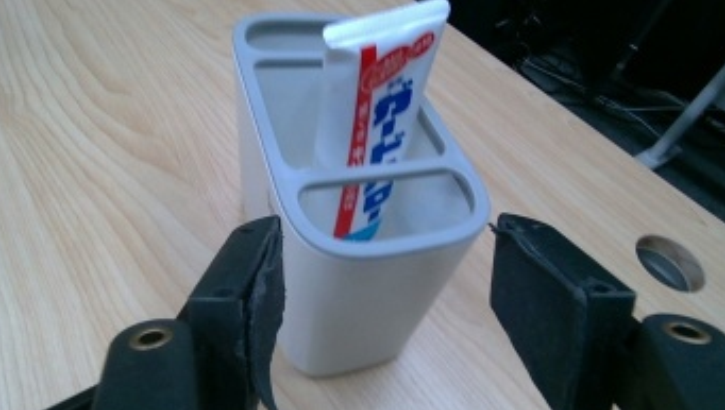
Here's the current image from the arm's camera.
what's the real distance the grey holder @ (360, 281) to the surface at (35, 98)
30.2 centimetres.

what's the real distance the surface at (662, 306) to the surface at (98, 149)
38.9 centimetres.

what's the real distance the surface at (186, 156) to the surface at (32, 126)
10.5 centimetres.

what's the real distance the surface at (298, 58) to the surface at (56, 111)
22.0 centimetres.

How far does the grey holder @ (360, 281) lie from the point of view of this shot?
16.7 centimetres.

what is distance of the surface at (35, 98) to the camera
32.6 centimetres.

